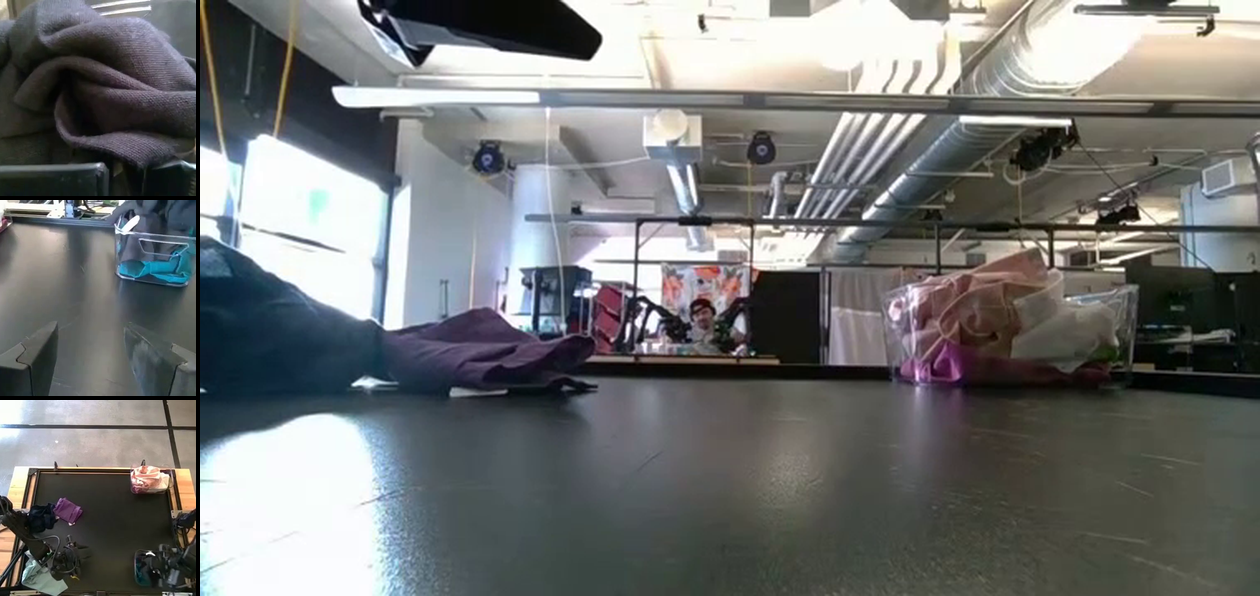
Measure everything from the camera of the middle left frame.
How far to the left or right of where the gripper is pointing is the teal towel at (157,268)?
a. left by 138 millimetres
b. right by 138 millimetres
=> b
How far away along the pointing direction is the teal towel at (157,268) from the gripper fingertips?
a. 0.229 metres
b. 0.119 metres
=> a
